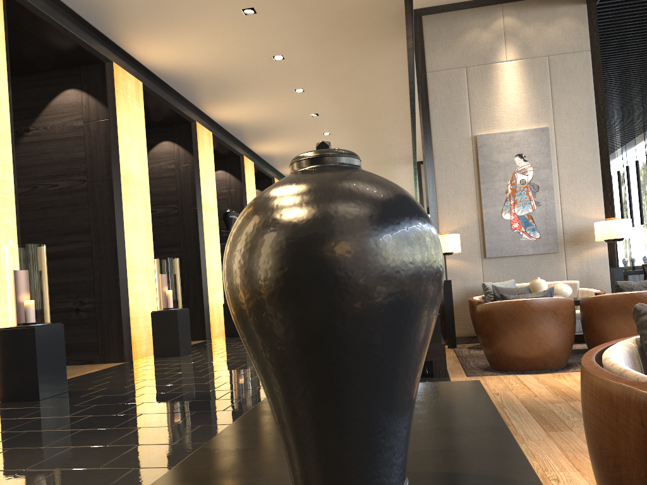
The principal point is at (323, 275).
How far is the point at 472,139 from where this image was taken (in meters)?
6.84

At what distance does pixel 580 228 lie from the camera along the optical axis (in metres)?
6.62

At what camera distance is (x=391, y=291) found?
663mm

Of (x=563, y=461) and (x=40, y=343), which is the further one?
(x=40, y=343)

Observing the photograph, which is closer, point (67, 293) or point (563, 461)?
point (563, 461)

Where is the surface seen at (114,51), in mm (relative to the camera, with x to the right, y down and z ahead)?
(-2937, -3144, 7842)

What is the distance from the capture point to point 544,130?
262 inches

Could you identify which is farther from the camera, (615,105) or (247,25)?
(615,105)

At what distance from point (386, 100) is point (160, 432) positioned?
9.04 m

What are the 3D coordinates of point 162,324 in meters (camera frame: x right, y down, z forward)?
(-2.26, 0.68, 7.86)

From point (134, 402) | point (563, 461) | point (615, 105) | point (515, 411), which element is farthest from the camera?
point (615, 105)

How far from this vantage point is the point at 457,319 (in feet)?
22.5

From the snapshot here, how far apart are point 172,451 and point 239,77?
24.9 ft

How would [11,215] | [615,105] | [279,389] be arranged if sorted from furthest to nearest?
[615,105], [11,215], [279,389]

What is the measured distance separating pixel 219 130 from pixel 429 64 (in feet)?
20.3

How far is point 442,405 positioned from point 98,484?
189 cm

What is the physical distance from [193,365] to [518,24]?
567 cm

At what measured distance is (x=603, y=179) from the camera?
21.6 feet

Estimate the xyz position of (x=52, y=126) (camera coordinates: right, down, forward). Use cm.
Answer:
(-378, -208, 782)

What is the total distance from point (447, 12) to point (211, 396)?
17.8 ft

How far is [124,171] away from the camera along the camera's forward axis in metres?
7.86

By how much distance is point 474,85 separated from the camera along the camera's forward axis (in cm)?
684

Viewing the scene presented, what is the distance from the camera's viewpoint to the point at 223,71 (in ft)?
29.3
